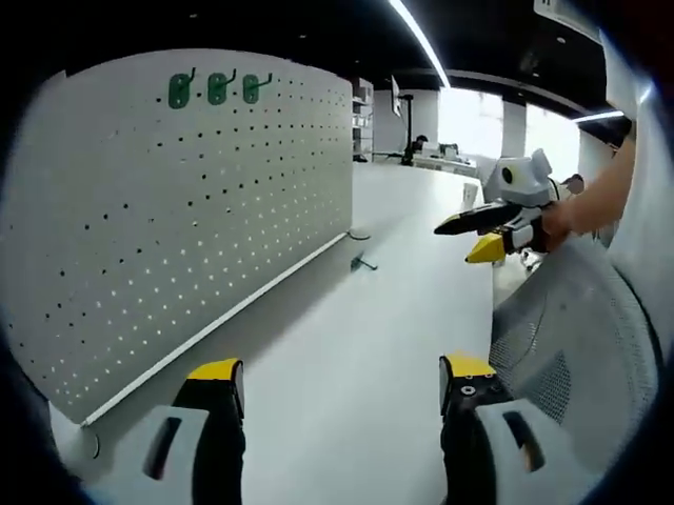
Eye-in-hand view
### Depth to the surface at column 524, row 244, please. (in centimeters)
about 20.0 centimeters

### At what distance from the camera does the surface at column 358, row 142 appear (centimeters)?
about 409.6 centimeters

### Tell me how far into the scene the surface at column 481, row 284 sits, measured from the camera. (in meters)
about 0.358 meters

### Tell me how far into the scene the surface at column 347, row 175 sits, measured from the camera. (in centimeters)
about 48.0 centimeters

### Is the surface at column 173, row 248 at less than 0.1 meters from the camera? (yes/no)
no

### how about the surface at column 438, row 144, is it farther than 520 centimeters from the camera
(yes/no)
no

